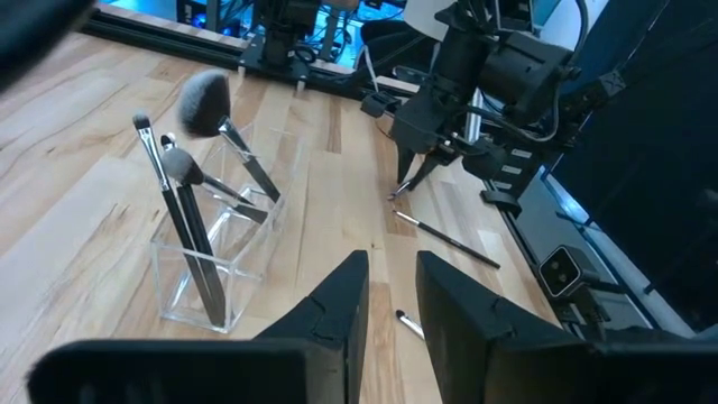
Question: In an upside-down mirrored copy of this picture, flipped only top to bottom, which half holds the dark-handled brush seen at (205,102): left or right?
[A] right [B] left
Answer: B

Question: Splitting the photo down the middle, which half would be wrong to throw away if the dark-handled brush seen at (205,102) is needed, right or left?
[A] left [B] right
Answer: A

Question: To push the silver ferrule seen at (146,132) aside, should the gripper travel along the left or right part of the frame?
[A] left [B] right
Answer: A

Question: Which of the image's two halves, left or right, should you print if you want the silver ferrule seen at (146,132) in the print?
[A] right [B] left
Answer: B

